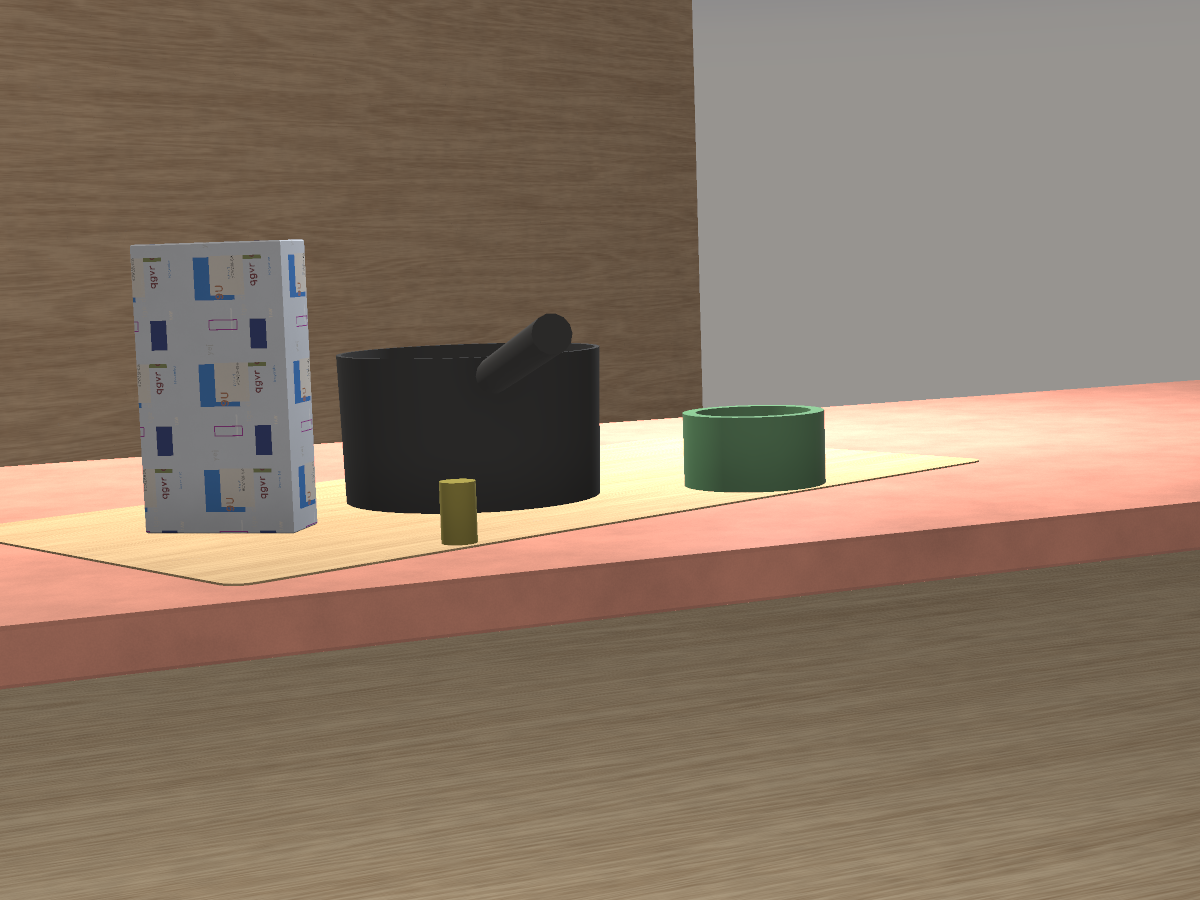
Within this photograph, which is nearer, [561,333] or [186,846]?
[561,333]

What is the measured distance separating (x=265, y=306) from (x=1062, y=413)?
0.854 m

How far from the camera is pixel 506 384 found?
1151 millimetres

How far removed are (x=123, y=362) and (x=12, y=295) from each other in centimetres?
34.9

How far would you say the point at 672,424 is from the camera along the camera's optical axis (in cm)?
174.8

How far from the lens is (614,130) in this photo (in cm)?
622.5

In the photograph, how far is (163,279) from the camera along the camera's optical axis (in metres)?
1.138

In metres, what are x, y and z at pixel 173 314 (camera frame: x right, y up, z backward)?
(-0.247, 0.078, -1.139)

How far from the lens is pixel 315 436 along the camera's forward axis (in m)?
5.284

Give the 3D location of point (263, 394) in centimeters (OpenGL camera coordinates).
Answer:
(-19.4, 3.2, -113.3)

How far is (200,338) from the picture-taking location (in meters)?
1.137

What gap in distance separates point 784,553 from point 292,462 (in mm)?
294

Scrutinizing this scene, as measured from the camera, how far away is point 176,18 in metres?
4.864

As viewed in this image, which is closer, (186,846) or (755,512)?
(755,512)

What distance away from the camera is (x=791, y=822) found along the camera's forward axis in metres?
3.078

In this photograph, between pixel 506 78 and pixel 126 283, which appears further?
pixel 506 78

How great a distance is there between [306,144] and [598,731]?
217.2cm

